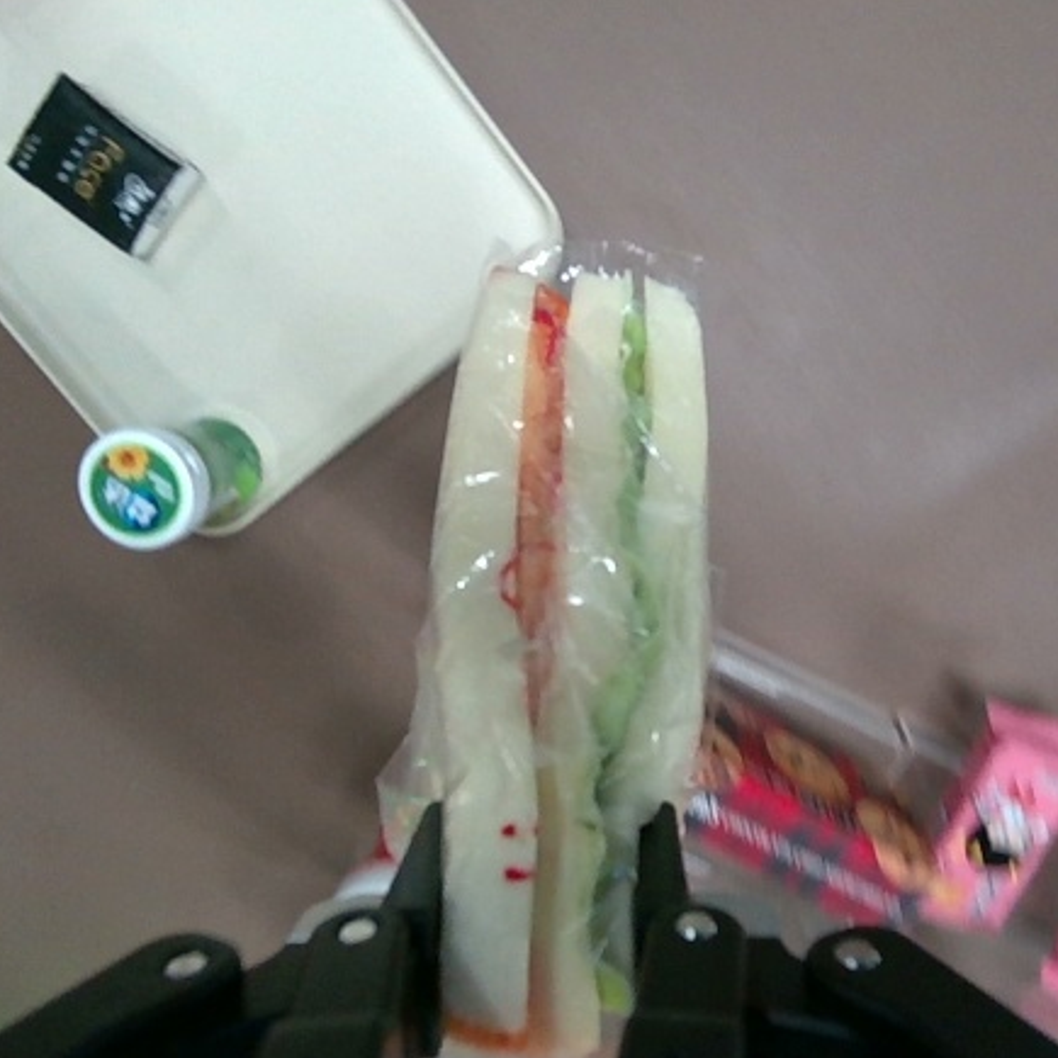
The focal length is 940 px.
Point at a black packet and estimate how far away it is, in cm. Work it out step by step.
Location: (103, 164)
Edges: (70, 210), (129, 130)
Span in pixels = sqrt((129 - 70)**2 + (210 - 130)**2) = 99 px
True span ~ 4.9 cm
Depth = focal length * true span / span in pixels = 940 * 4.9 / 99 = 46.5 cm
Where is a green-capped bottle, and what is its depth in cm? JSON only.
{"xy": [154, 487], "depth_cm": 42.4}
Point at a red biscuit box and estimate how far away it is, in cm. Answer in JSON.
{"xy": [815, 796], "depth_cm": 43.1}
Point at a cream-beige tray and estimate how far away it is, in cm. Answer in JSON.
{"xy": [290, 159], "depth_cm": 47.2}
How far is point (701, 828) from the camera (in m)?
0.422
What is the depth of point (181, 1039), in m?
0.097
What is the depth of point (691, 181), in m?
0.471
